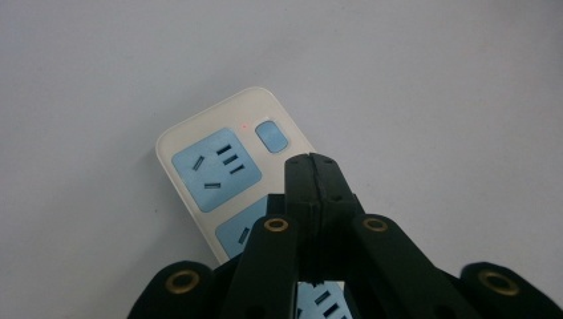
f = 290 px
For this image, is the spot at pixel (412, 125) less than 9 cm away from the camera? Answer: no
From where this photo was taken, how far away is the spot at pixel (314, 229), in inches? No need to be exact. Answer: 3 in.
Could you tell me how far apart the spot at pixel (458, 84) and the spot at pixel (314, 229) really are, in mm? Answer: That's roughly 202 mm.
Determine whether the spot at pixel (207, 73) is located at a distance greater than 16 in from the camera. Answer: no
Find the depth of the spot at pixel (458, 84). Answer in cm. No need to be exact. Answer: That's 22 cm.
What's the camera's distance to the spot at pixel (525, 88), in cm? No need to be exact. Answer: Its depth is about 22 cm.
